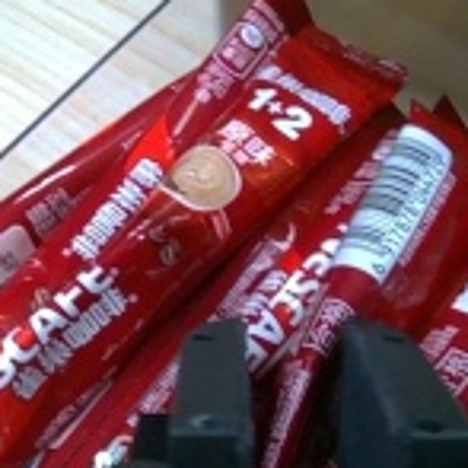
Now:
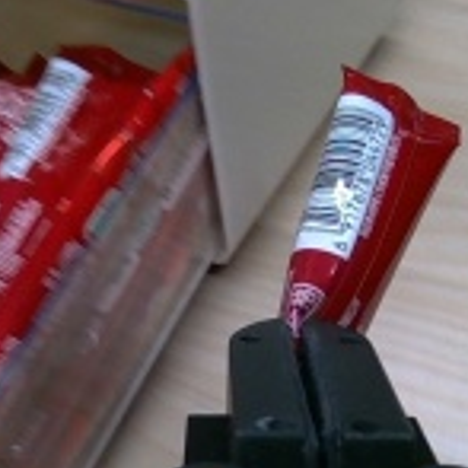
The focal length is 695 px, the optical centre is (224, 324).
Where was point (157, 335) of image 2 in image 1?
out of view
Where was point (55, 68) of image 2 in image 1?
out of view
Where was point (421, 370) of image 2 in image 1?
out of view
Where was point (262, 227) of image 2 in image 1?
out of view
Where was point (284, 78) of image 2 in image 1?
out of view
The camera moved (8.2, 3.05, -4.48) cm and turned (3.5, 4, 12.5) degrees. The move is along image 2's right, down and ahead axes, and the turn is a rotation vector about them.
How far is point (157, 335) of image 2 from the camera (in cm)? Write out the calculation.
Match in image 1: out of view, so can't triangulate
Depth ≈ 18.9 cm
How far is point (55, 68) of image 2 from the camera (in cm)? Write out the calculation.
Match in image 1: out of view, so can't triangulate
Depth ≈ 16.6 cm
